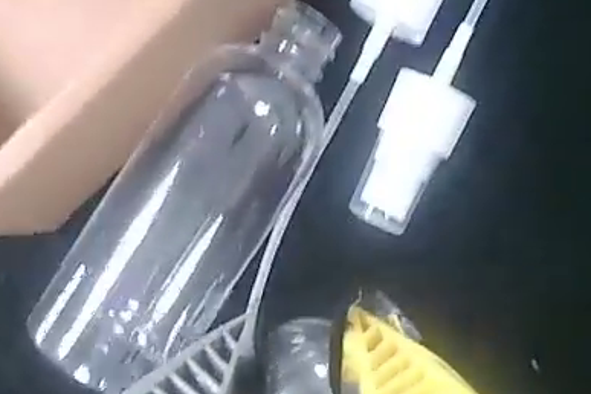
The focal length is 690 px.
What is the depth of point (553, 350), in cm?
20.5
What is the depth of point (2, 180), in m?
0.174
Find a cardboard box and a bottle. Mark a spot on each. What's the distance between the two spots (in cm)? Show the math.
Cardboard box: at (40, 8), depth: about 23.1 cm
Bottle: at (145, 278), depth: about 18.9 cm
Difference across the image: about 9.8 cm
Depth difference = 23.1 - 18.9 = 4.2 cm
Straight-line distance = sqrt(difference across the image^2 + depth difference^2) = sqrt(9.8^2 + 4.2^2) = 10.7 cm
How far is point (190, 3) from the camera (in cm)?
16.8
